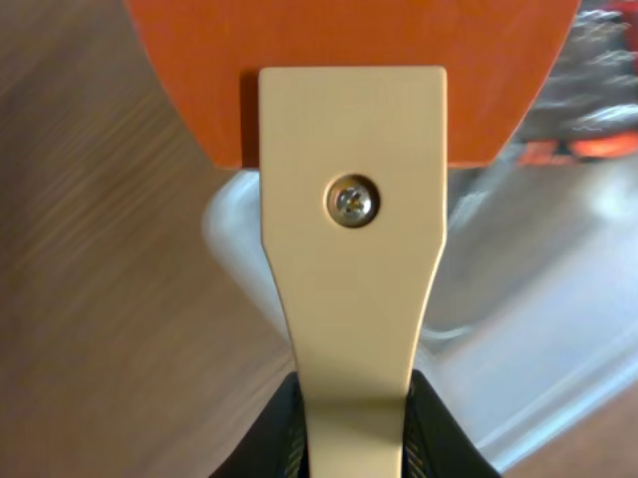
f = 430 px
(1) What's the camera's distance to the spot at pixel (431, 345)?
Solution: 29.4 cm.
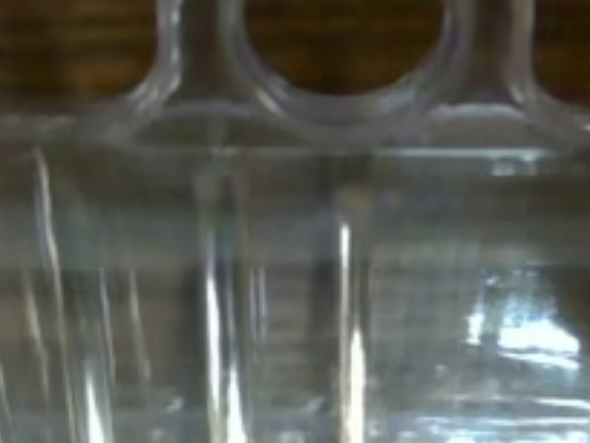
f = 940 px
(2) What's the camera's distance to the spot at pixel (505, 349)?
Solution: 7.5 cm.
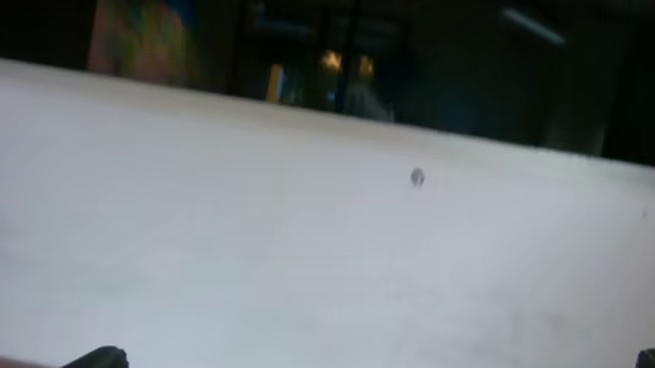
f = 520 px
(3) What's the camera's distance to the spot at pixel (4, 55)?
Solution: 78.3 cm.
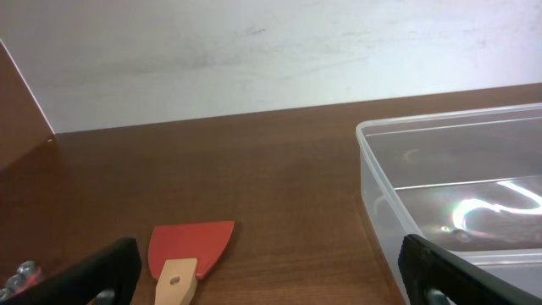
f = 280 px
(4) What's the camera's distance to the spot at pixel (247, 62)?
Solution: 56.8 cm.
